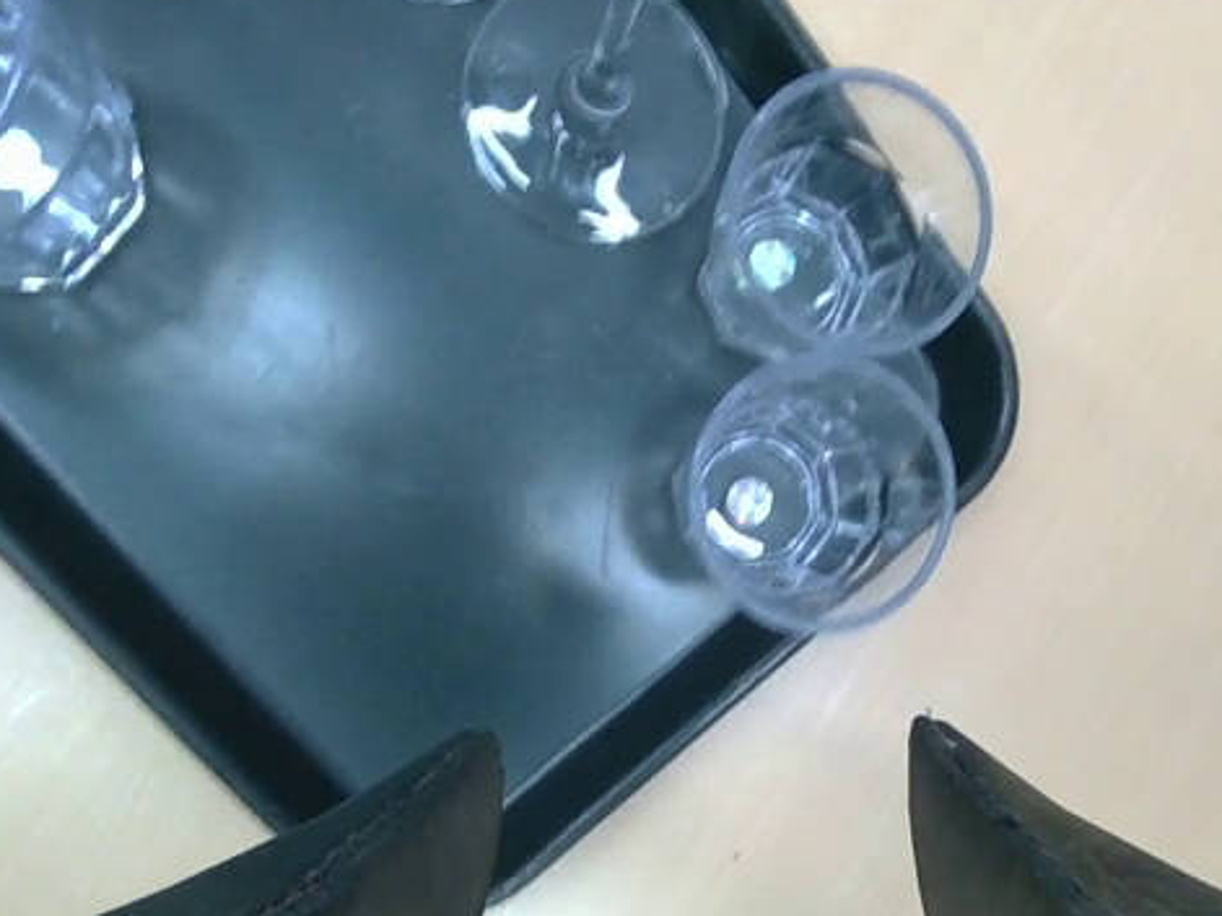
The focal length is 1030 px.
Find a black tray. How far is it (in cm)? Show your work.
Location: (333, 452)
Endpoints: (149, 165), (701, 728)
Apparent size = √((701 - 149)² + (728 - 165)²) = 788 px
True size ≈ 20.3 cm
Distance = focal length · true size / apparent size = 1030 · 20.3 / 788 = 26.5 cm
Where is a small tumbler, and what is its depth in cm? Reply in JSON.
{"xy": [22, 154], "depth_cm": 25.0}
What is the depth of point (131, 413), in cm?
26.1
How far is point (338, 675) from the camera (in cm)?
27.9
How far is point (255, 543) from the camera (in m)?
0.271
